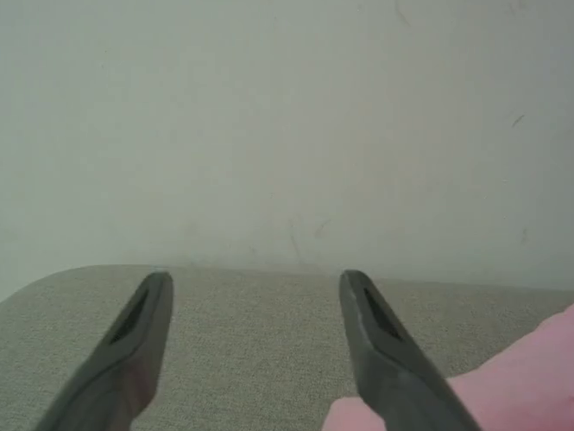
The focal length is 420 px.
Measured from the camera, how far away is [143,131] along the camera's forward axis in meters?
0.505

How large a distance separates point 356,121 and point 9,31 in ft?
1.350

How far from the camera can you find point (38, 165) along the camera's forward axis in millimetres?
554

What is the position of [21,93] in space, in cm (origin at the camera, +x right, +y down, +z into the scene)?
(-33.0, -15.1, 50.8)

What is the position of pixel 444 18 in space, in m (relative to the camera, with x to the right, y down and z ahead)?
(0.145, -0.182, 0.396)

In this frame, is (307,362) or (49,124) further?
(49,124)

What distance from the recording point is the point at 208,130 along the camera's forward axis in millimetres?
491

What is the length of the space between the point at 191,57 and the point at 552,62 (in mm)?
356

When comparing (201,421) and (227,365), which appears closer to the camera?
(201,421)

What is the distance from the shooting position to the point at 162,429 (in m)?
0.251

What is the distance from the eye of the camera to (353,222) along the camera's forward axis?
515 mm

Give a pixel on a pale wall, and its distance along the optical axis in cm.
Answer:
(274, 95), 45.7 cm

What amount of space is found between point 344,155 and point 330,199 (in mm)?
57

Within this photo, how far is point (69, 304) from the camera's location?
410mm

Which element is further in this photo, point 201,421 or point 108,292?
point 108,292

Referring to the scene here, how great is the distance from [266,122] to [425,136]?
171 mm

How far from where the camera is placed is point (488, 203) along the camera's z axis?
473 millimetres

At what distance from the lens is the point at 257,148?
1.611 feet
